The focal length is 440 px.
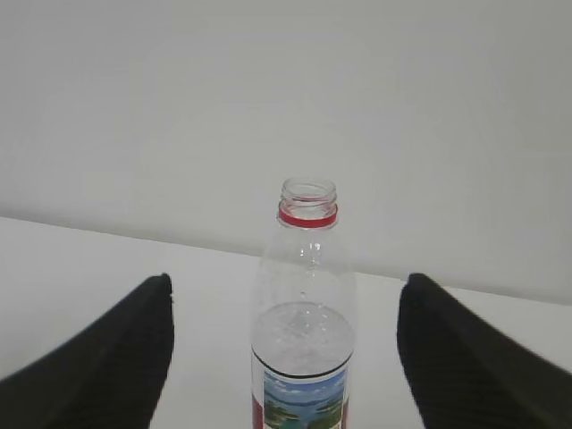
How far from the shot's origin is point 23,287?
0.52m

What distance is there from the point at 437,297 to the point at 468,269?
0.47 metres

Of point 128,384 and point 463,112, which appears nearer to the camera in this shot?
point 128,384

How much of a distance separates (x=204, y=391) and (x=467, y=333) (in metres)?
0.35

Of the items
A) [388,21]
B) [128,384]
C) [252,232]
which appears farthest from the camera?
[252,232]

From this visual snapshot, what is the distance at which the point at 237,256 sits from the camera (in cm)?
59.0

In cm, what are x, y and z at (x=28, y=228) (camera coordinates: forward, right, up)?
(65.7, -38.6, -4.4)

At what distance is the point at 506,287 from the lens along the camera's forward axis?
0.53 m

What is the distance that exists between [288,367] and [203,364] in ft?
0.66

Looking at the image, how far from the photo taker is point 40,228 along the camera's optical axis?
2.153 feet

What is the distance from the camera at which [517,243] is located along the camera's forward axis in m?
0.50

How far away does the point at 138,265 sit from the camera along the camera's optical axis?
57.1cm

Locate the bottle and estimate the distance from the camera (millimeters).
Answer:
(304,332), 244 millimeters

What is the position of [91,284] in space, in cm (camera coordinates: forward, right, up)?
(53.3, -23.7, -10.4)

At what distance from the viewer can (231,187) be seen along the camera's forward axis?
556 mm

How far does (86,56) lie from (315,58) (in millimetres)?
266

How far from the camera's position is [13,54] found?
20.76 inches
